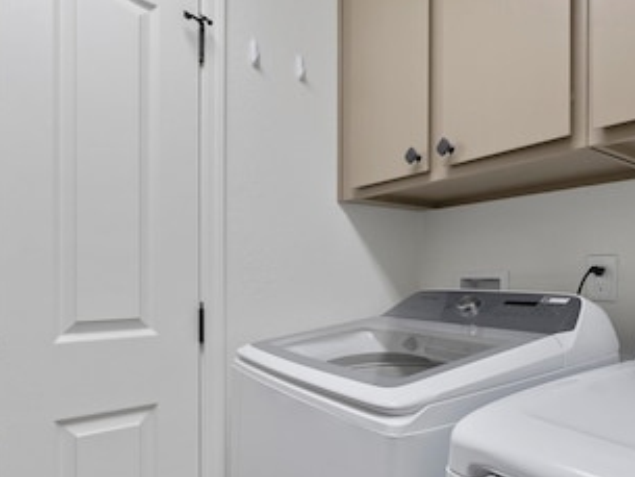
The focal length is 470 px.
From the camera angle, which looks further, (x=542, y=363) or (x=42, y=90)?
(x=42, y=90)

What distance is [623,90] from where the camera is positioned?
0.84 metres

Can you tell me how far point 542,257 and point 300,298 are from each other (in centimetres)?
79

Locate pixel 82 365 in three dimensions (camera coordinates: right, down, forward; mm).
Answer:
(-564, 321, 1241)

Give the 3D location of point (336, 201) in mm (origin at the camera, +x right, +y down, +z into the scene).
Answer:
(87, -125, 1649)

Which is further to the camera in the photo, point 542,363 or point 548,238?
point 548,238

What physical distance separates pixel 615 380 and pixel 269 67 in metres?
1.29

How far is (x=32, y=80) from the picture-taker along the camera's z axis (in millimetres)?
1224

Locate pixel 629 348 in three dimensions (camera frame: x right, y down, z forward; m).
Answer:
(0.87, 0.30, 1.17)

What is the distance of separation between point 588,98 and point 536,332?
52 cm

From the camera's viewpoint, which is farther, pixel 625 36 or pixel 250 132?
pixel 250 132

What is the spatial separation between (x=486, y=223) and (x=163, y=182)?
1039 mm

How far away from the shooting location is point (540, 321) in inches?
40.8

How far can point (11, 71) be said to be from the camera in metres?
1.20

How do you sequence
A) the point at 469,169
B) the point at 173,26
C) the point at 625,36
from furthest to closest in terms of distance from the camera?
the point at 173,26 > the point at 469,169 > the point at 625,36

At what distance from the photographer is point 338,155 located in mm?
1652

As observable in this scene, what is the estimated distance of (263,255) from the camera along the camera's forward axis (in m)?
1.49

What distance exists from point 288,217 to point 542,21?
90cm

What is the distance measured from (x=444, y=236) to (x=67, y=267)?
3.99 ft

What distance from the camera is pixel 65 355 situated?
1.23 metres

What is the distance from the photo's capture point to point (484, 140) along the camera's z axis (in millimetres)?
1117

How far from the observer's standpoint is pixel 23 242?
1.20 metres

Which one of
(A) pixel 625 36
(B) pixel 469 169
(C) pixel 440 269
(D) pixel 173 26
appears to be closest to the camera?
(A) pixel 625 36
